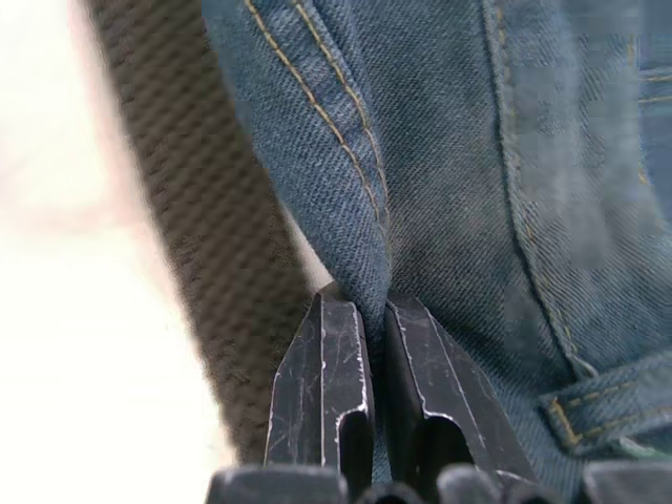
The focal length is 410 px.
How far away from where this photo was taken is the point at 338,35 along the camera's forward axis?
8.0 cm

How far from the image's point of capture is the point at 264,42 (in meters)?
0.08

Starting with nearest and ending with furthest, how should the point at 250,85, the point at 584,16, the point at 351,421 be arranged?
the point at 351,421, the point at 250,85, the point at 584,16

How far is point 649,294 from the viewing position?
10.0cm

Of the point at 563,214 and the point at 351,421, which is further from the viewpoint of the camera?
the point at 563,214

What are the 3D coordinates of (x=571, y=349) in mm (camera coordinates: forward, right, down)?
(95, 54, 23)

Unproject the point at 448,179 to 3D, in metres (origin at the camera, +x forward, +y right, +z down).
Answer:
(0.099, 0.026, -0.017)

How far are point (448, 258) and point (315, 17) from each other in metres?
0.06

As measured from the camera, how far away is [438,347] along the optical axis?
71 mm

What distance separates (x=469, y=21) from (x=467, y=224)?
45 mm

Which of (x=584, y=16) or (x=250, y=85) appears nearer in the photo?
(x=250, y=85)

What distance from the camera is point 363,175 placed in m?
0.08

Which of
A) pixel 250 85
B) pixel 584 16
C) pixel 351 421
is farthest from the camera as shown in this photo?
pixel 584 16

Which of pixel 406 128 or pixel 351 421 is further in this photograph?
pixel 406 128

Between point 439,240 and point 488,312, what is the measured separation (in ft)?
0.07

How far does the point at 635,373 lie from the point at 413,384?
2.49 inches

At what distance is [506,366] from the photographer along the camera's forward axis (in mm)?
99

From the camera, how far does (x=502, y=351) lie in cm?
9.9

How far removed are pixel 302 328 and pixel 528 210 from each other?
2.36 inches

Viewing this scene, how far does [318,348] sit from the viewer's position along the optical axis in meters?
0.07

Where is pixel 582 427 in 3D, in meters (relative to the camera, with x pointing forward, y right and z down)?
(0.091, 0.054, 0.040)

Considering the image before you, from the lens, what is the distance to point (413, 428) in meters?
0.06

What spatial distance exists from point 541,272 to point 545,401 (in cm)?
3.0
